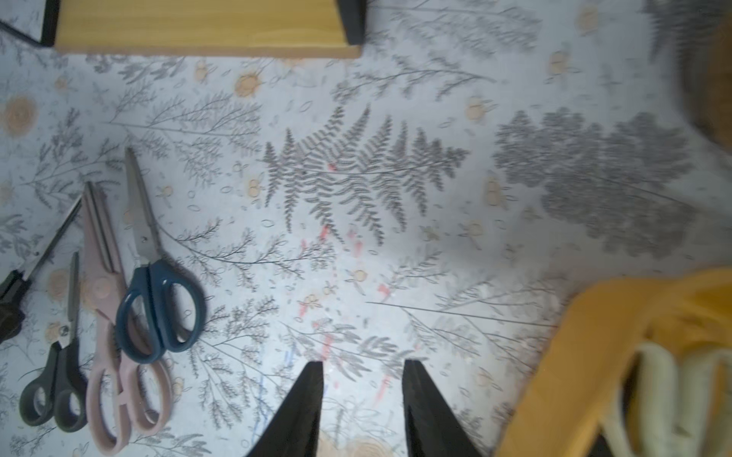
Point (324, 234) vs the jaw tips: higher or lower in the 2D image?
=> Higher.
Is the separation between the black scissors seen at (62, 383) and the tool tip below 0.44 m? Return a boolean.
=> True
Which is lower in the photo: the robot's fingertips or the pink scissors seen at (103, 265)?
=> The robot's fingertips.
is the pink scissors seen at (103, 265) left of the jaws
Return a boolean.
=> True
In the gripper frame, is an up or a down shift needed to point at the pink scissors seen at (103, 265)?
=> Down.
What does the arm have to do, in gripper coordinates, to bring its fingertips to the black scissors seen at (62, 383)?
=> 25.1 cm left; 11.5 cm down; 7.2 cm forward.
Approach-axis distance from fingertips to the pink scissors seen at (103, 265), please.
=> Around 11.5 cm.
